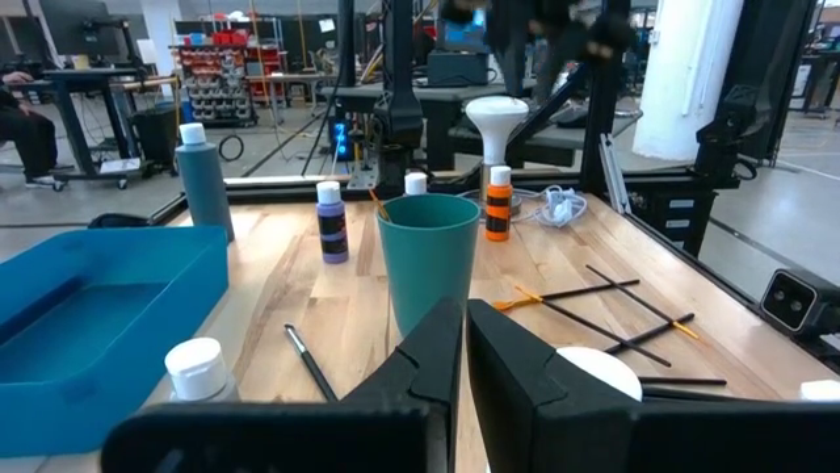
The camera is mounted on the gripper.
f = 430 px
Is the separation between the cup at (427, 256) and the tool tip below 50cm? Write 1 for yes and 0 for no. 1
